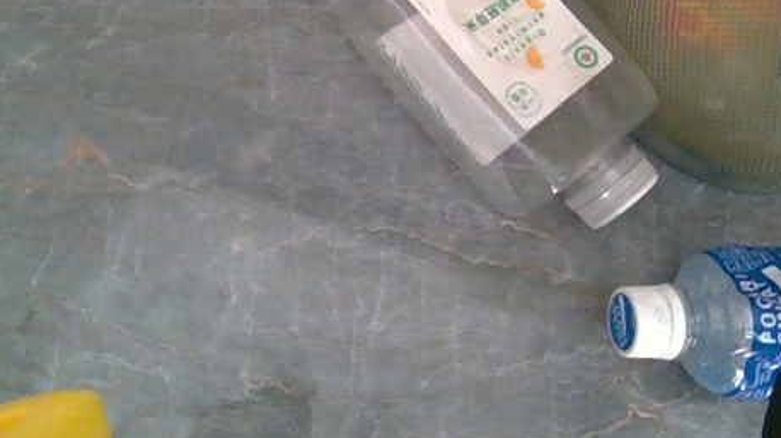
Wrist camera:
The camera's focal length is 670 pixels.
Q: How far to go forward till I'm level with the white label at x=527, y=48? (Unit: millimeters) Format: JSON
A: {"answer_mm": 222}
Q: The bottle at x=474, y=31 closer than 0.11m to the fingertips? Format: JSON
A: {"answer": false}
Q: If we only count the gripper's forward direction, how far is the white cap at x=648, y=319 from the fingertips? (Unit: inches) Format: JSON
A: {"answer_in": 5.9}
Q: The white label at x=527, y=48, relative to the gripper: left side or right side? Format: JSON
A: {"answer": "right"}
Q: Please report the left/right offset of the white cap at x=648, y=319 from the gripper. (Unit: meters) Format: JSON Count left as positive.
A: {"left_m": -0.087}
